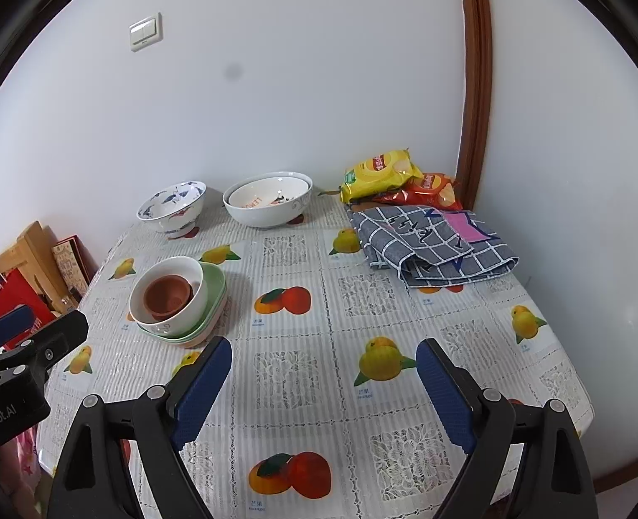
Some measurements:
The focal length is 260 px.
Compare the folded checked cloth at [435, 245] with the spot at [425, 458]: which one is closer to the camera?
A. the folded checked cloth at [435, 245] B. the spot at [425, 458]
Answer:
B. the spot at [425, 458]
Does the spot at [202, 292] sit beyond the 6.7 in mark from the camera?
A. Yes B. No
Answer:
A. Yes
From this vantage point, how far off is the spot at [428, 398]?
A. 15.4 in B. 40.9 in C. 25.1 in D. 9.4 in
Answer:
D. 9.4 in
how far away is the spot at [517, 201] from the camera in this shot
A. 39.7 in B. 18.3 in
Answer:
B. 18.3 in
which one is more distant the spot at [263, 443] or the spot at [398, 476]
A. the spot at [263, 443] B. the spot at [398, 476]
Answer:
A. the spot at [263, 443]
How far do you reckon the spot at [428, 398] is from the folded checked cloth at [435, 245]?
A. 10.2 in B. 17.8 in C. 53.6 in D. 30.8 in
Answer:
A. 10.2 in
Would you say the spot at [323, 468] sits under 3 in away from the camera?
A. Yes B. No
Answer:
B. No
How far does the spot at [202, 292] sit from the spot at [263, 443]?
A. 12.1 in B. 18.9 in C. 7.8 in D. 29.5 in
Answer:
C. 7.8 in
